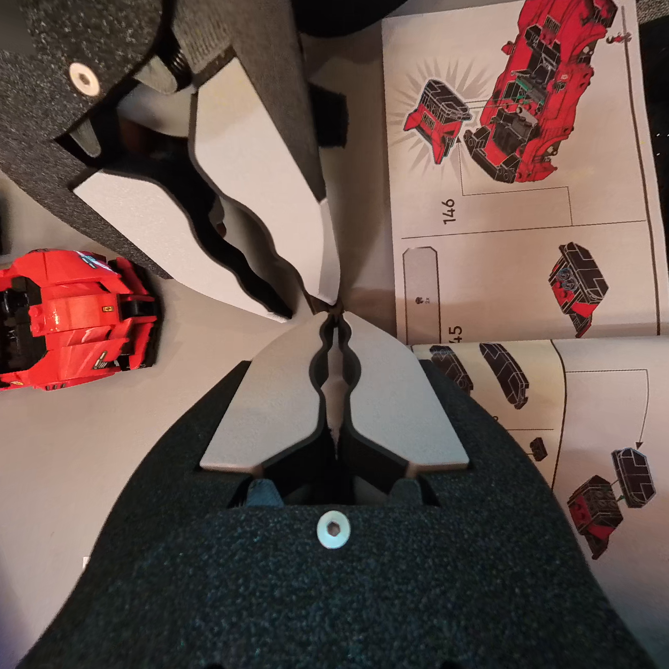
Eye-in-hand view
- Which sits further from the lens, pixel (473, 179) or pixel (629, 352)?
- Pixel (473, 179).
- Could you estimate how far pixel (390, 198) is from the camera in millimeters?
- 151 mm.
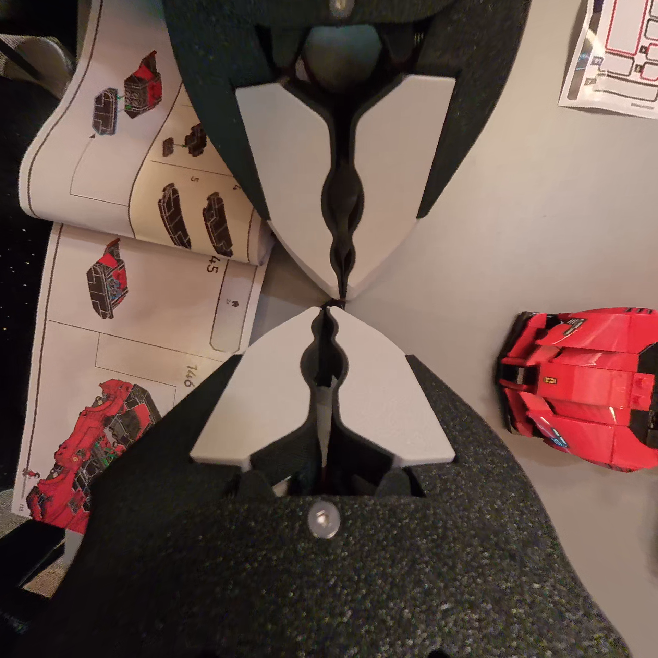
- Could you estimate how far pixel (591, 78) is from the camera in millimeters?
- 139 mm.
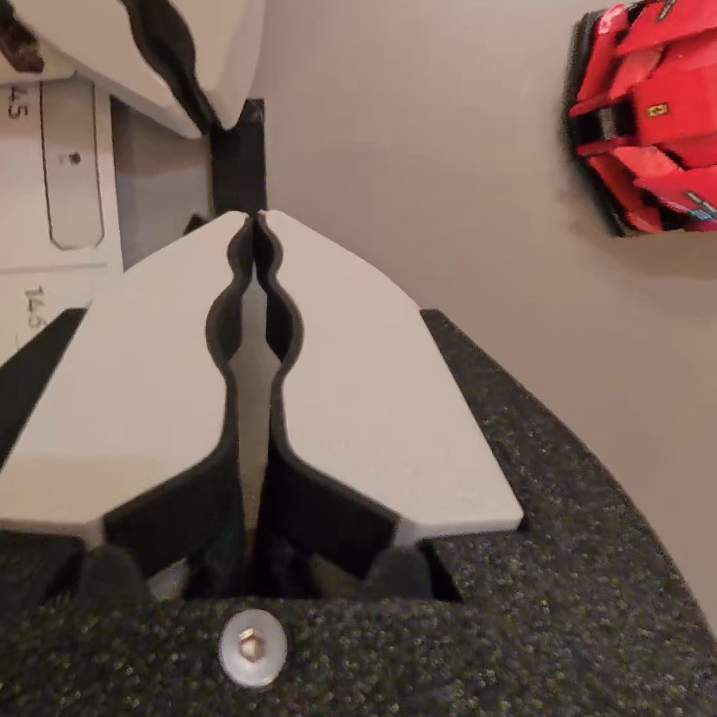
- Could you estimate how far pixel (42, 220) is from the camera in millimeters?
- 156 mm.
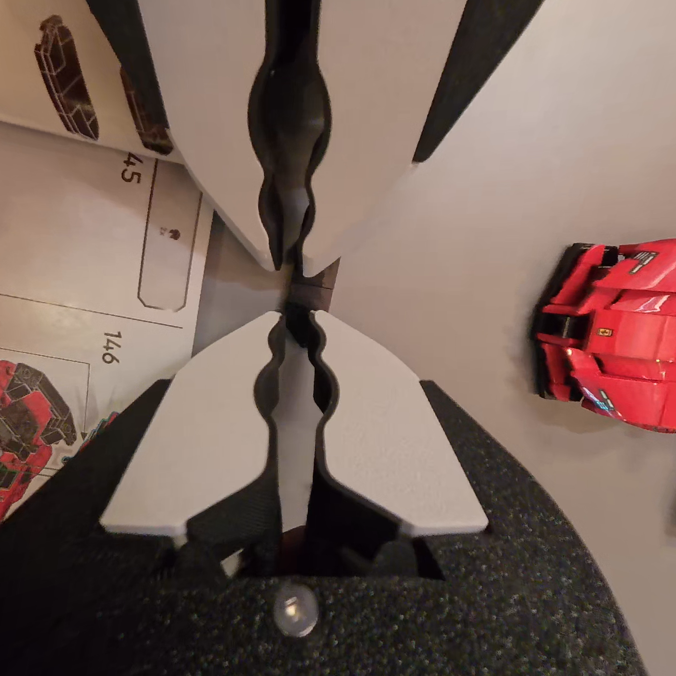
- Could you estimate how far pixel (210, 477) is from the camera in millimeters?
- 69 mm.
